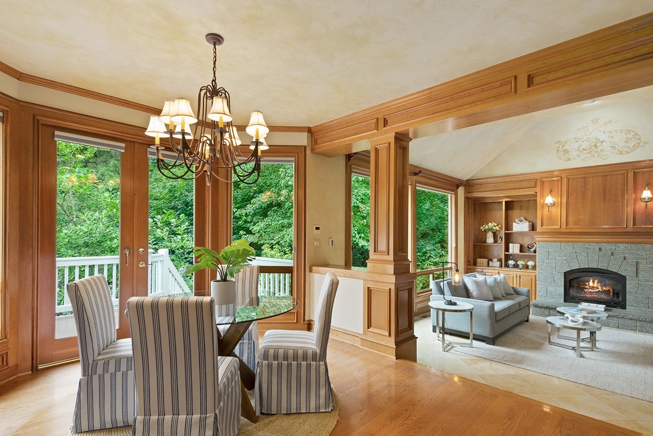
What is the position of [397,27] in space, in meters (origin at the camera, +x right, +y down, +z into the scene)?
(0.47, -1.26, 2.41)

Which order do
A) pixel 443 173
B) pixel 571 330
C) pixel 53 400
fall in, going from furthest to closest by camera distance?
pixel 443 173
pixel 571 330
pixel 53 400

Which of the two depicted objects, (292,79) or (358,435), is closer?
(358,435)

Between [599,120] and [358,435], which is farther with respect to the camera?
[599,120]

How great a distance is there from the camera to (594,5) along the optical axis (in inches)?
86.2

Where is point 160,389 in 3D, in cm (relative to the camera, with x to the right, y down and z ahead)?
(-80, 83, 170)

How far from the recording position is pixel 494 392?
9.19 ft

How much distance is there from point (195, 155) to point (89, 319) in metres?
1.23

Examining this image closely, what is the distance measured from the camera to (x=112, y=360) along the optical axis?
86.3 inches

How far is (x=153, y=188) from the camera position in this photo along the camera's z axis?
157 inches

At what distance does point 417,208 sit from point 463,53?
4.49 meters

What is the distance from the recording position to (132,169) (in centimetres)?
381

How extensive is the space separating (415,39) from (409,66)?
42cm

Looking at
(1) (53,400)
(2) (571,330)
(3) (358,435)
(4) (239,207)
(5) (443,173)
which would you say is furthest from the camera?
(5) (443,173)

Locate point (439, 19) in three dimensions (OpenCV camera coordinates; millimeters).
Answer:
(719, -1266, 2328)

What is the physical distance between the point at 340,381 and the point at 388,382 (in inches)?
16.0

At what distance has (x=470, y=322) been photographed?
16.3 ft

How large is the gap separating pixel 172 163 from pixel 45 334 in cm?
213

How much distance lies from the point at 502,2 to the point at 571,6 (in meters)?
0.43

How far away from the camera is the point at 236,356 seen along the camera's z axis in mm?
2474

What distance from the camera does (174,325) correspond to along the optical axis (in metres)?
1.63

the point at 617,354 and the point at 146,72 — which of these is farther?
the point at 617,354

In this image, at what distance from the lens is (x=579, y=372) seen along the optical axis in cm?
401
